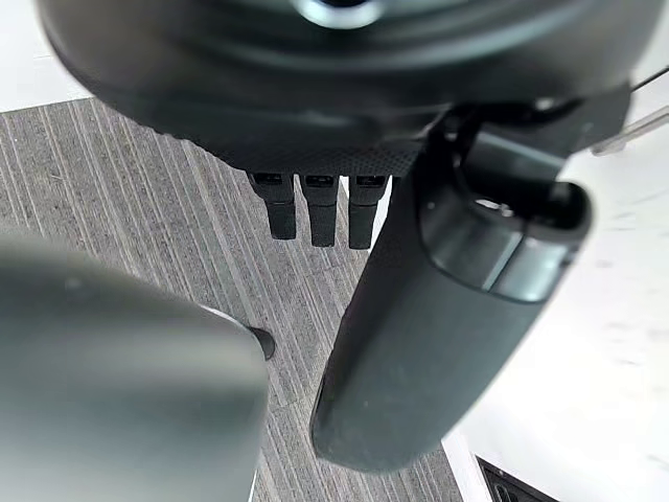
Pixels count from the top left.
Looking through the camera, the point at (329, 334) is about 61.5 cm away.
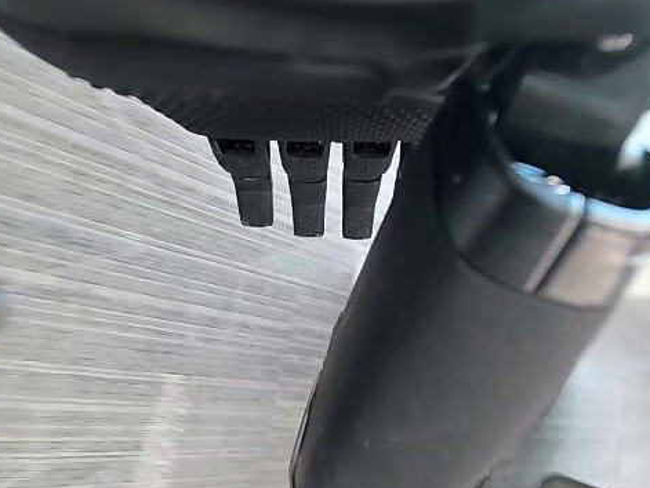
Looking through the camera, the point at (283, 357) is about 75.6 cm away.
